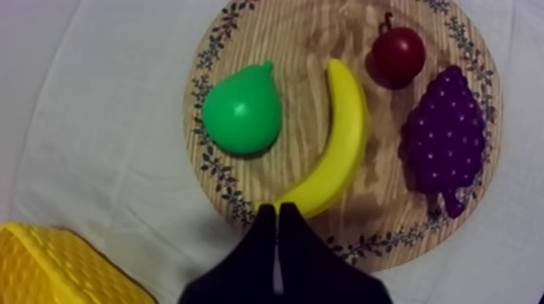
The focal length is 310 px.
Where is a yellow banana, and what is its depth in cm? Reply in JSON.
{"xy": [336, 145], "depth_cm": 26.0}
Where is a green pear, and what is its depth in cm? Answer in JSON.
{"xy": [241, 113], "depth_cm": 24.6}
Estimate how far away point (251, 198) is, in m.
0.30
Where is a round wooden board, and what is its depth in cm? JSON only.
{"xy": [308, 37], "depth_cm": 30.3}
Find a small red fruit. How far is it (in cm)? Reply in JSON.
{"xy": [399, 53], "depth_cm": 24.3}
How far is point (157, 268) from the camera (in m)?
0.32
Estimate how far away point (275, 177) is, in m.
0.30
